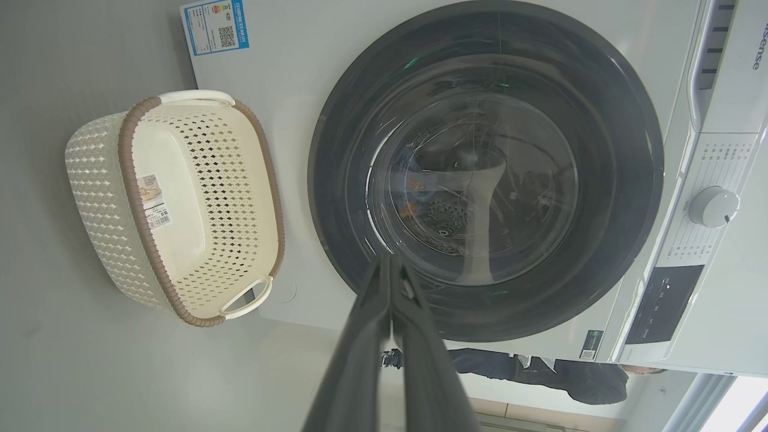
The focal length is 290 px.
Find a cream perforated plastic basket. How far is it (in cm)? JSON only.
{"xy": [169, 164], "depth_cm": 41.6}
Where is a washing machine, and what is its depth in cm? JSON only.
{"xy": [513, 140], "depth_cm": 38.3}
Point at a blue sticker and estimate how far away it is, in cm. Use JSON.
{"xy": [217, 30], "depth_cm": 38.1}
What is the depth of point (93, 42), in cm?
31.6
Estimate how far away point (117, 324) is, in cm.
35.7
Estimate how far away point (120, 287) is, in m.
0.34
